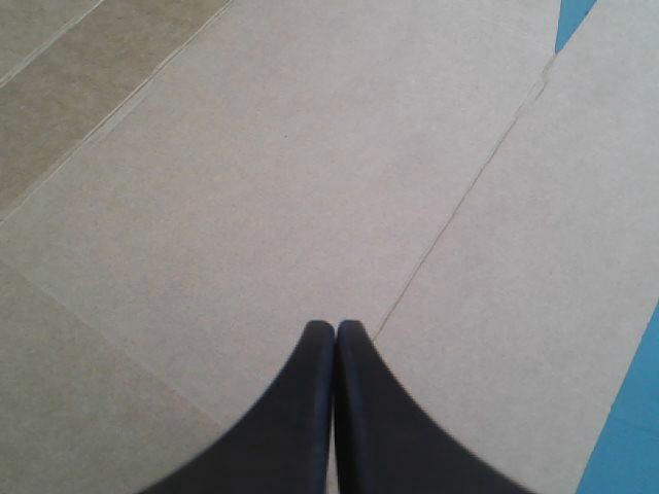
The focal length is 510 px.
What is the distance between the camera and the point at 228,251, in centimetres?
25.9cm
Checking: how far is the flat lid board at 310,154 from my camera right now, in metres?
0.282m
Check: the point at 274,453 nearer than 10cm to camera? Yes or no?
yes
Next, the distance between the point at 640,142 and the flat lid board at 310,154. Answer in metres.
0.179m
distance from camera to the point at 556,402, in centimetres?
22.2cm
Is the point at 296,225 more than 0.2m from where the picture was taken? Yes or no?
yes
